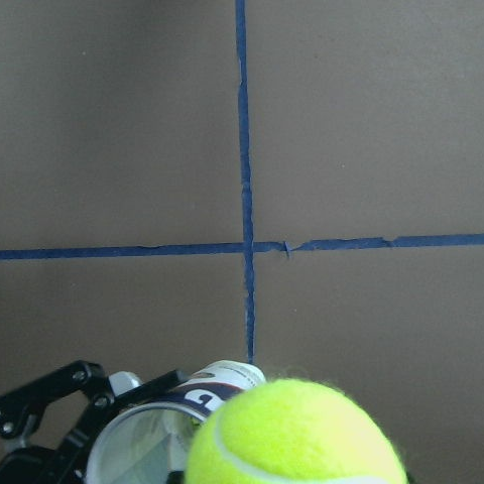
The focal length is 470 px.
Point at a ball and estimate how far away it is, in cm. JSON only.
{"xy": [293, 434], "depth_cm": 14.0}
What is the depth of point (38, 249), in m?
0.477
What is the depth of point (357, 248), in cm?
43.2
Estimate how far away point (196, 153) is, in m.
0.463
